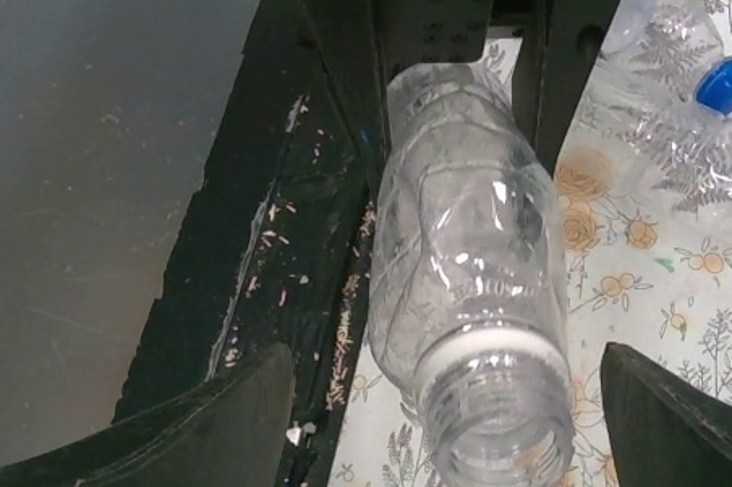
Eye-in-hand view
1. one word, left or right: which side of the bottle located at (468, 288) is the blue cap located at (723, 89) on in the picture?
right
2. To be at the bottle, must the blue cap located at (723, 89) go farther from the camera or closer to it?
closer
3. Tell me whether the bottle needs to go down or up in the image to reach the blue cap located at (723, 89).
up
